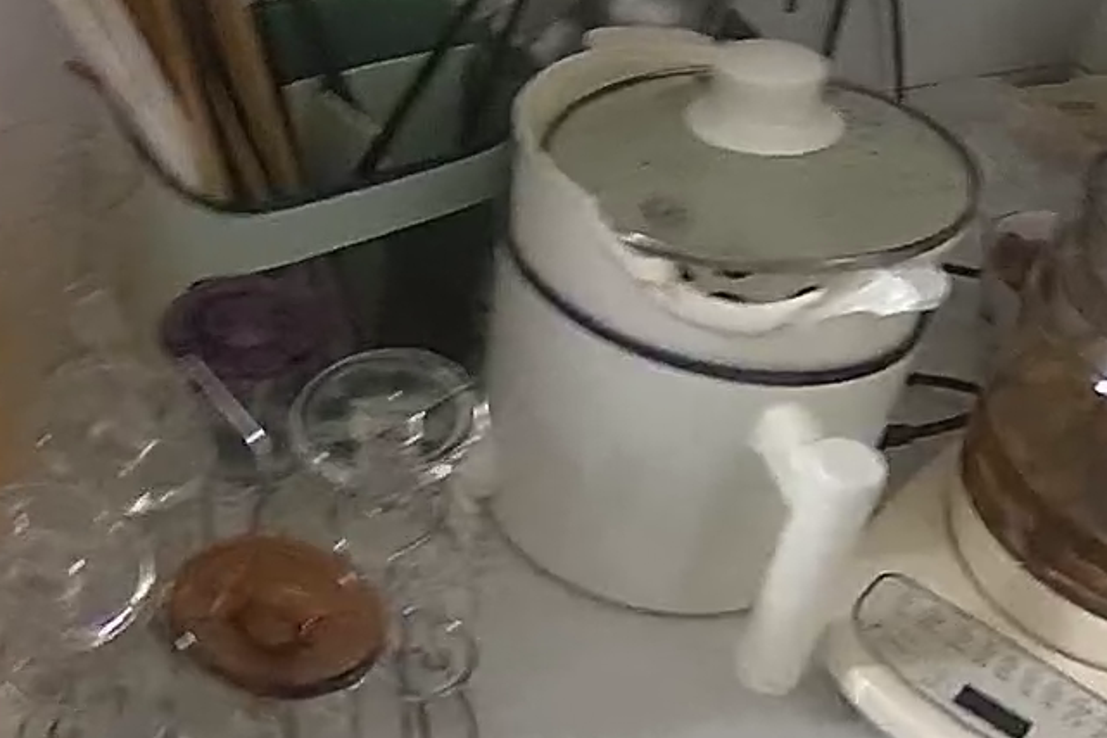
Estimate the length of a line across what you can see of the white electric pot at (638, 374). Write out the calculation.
Actual span ≈ 15.4 cm
Opposite edges: (495, 301), (910, 351)
Span in pixels = √((910 − 495)² + (351 − 301)²) = 418 px
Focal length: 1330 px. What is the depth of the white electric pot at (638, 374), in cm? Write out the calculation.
Depth = focal length × actual span / span in pixels = 1330 × 15.4 / 418 = 49.0 cm
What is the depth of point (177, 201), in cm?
43.0
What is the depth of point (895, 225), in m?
0.440
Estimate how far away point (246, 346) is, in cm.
40.2
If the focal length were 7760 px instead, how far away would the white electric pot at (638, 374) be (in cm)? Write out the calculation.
Depth = focal length × actual span / span in pixels = 7760 × 15.4 / 418 = 285.9 cm
